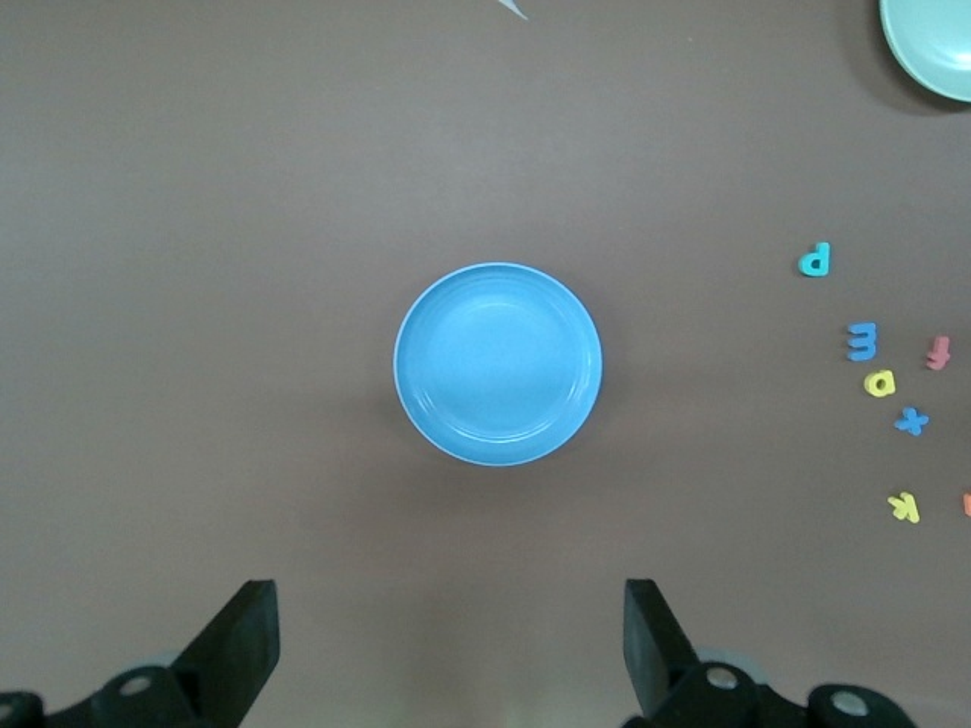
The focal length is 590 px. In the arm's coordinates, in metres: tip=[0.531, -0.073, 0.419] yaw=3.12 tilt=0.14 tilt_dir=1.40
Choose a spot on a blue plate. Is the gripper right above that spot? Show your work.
Blue plate: pixel (498, 366)
Going straight down, the gripper lands at: (487, 339)
Error right in the image ≈ 0.010 m
Error up in the image ≈ -0.026 m
Image right, in the arm's axes = (cos(yaw), sin(yaw)) = (cos(3.12), sin(3.12)) = (-1.000, 0.022)
Image up, in the arm's axes = (-sin(yaw), cos(yaw)) = (-0.022, -1.000)
Move = error right · image right + error up · image up = 0.010 · (-1.000, 0.022) + (-0.026) · (-0.022, -1.000) = (-0.009, 0.026) m
Target = tip + move = (0.531, -0.073) + (-0.009, 0.026) = (0.522, -0.047) m
Length of the move = √((-0.009)² + 0.026²) = 0.028 m
Lined up (within 0.02 m)? 0.028 ≥ 0.02, so no
